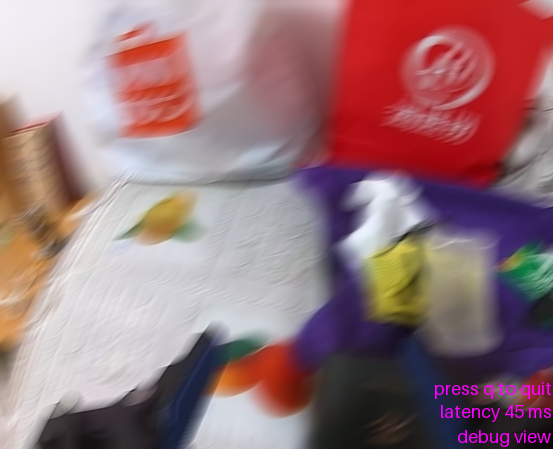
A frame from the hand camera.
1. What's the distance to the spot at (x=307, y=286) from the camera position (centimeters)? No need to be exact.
The camera is 24 centimeters from the spot at (x=307, y=286).
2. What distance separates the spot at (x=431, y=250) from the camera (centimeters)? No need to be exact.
About 22 centimeters.
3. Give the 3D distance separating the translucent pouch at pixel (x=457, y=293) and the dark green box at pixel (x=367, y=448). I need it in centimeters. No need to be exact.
14 centimeters
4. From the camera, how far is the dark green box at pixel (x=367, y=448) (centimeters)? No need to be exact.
11 centimeters, roughly.
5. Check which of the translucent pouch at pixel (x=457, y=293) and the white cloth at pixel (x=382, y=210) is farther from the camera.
The white cloth is the farther one.
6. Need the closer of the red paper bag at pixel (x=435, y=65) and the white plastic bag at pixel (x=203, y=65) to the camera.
The white plastic bag, by the look of it.
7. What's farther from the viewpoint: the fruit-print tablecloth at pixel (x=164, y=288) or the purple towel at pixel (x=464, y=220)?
Looks like the purple towel.
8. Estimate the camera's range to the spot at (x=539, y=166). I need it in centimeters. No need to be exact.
The camera is 29 centimeters from the spot at (x=539, y=166).
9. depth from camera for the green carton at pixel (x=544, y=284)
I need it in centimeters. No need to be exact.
Around 21 centimeters.
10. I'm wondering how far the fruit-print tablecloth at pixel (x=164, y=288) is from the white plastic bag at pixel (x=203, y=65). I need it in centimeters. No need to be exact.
About 19 centimeters apart.
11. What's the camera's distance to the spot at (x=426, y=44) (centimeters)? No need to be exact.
Maybe 23 centimeters.
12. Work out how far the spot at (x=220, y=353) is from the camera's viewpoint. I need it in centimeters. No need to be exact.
It's 11 centimeters away.
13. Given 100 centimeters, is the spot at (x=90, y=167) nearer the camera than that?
Yes.
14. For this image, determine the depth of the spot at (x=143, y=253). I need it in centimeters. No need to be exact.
Roughly 27 centimeters from the viewpoint.
